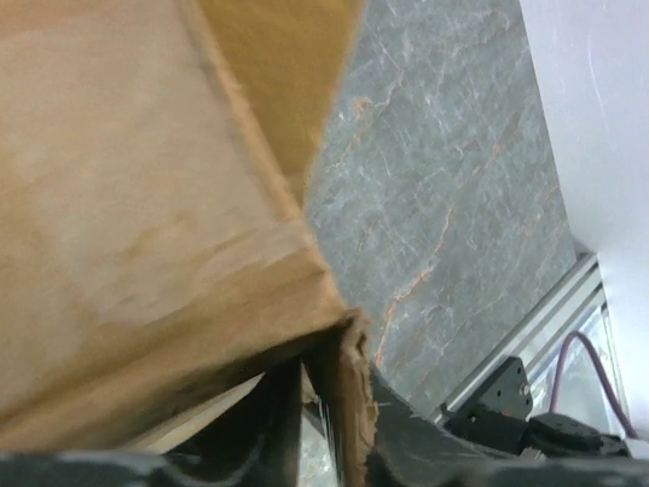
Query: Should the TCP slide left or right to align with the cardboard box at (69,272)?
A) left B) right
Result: A)
